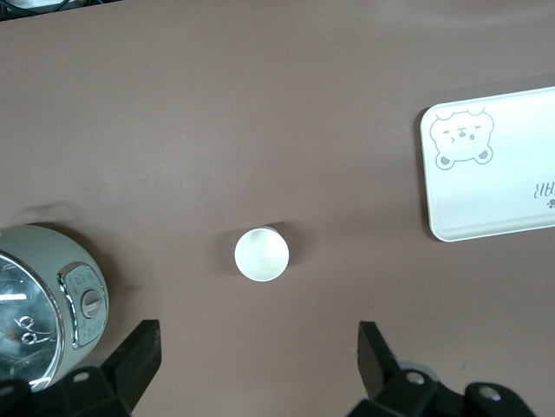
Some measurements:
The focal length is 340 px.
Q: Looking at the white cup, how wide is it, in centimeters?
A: 7.5 cm
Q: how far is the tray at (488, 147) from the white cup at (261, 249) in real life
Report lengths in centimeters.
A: 40.1 cm
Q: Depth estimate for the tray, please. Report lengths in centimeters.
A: 53.8 cm
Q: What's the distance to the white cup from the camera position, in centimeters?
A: 47.8 cm
